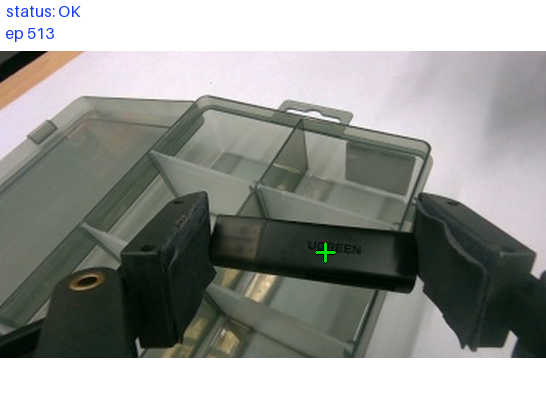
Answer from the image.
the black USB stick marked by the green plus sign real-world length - 60 mm.
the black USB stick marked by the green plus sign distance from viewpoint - 91 mm.
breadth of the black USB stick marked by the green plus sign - 16 mm.
